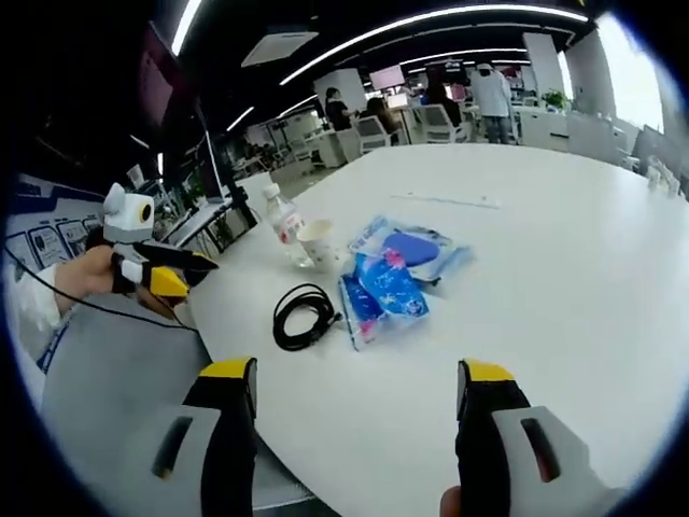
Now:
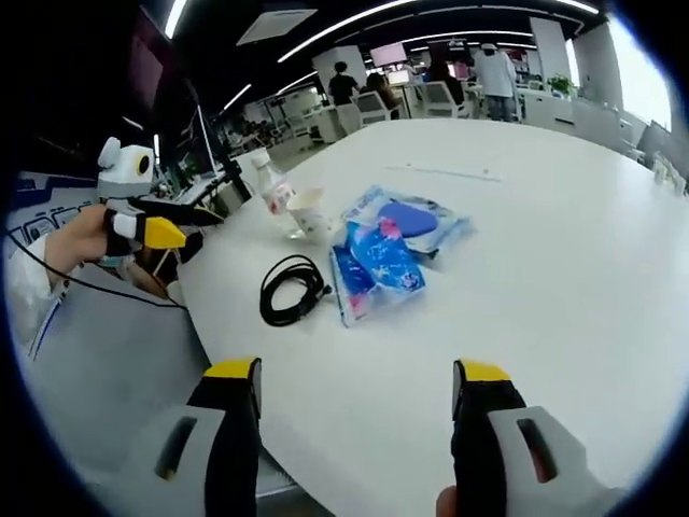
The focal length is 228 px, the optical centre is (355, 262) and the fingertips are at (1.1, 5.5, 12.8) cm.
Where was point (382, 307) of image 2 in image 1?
[390, 332]
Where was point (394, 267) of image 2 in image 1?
[400, 295]
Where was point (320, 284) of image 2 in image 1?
[331, 312]
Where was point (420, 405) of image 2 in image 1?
[426, 425]
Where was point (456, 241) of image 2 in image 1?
[457, 269]
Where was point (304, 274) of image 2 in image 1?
[315, 302]
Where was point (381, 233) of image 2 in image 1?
[387, 263]
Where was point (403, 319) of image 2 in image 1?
[409, 343]
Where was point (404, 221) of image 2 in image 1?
[407, 250]
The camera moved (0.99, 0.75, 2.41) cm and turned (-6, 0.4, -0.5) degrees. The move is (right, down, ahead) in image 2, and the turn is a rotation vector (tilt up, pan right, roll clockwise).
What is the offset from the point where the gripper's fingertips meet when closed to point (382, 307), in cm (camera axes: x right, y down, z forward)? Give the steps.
In image 1: (390, 332)
Lens distortion: small
Without the rotation = (390, 332) rotated by (6, -0.4, 0.5) degrees = (387, 307)
Shift in x = 387 - 382 = 5 px, too small to triangulate
Estimated depth ≈ 26.5 cm
Right of the camera ≈ 3.2 cm
Down from the camera ≈ 5.4 cm
From the fingertips = (right, down, depth) - fingertips = (3.2, 5.4, 26.5) - (1.1, 5.5, 12.8) = (2.1, -0.1, 13.7) cm
Between the fingers? no
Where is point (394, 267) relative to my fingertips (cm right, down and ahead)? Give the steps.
In image 1: (400, 295)
Lens distortion: small
Without the rotation = (400, 295) rotated by (6, -0.4, 0.5) degrees = (398, 271)
Shift in x = 398 - 394 = 4 px, too small to triangulate
Estimated depth ≈ 27.3 cm
Right of the camera = (x - centre x) × depth / focal length = (394 - 355) × 27.3 / 228 = 4.7 cm
Down from the camera = (y - centre y) × depth / focal length = (267 - 262) × 27.3 / 228 = 0.6 cm
From the fingertips = (right, down, depth) - fingertips = (4.7, 0.6, 27.3) - (1.1, 5.5, 12.8) = (3.6, -4.9, 14.5) cm
Between the fingers? no
